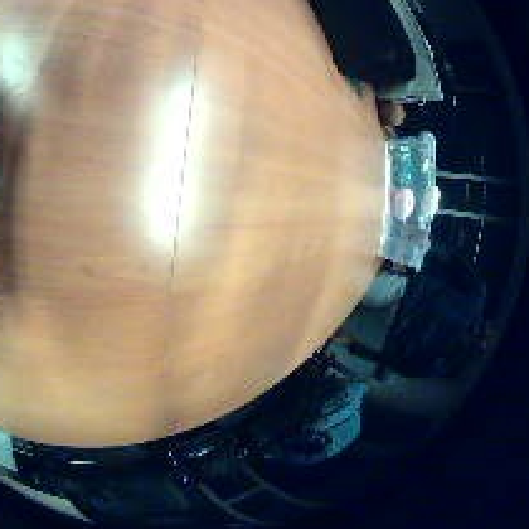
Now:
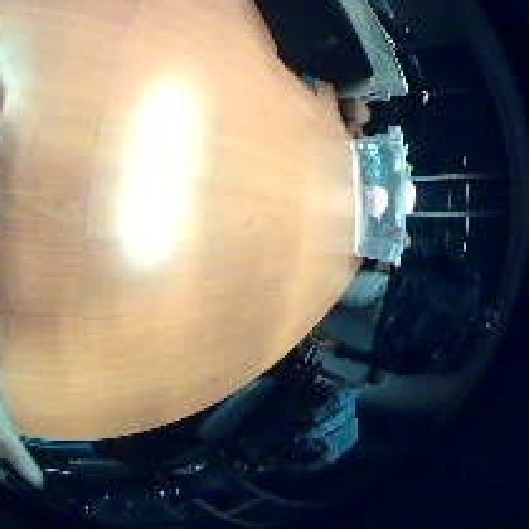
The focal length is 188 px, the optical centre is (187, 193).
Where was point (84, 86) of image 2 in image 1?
[152, 115]
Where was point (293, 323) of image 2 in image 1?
[320, 324]
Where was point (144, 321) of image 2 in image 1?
[210, 345]
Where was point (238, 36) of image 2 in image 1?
[297, 38]
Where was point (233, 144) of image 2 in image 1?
[298, 169]
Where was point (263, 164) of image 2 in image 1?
[319, 185]
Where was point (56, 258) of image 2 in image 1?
[136, 311]
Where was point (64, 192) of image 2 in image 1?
[142, 249]
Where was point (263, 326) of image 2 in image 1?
[298, 331]
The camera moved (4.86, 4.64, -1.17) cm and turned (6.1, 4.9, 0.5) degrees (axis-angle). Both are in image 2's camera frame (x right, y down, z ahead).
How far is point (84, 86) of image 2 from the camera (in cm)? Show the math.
Same point in image 1: (152, 115)
Lens distortion: too large to triangulate
Estimated depth ≈ 12.0 cm
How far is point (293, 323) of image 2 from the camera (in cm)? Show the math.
Same point in image 1: (320, 324)
Lens distortion: too large to triangulate
Estimated depth ≈ 28.3 cm
